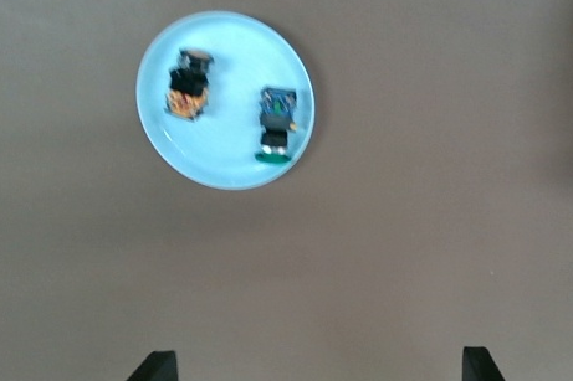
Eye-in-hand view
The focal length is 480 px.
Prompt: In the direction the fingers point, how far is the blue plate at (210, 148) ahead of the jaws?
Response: It's 37.2 centimeters.

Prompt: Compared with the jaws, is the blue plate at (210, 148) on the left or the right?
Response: Left.

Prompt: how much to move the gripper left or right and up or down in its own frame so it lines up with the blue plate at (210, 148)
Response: You'd move 14.8 centimeters left and 6.2 centimeters up.

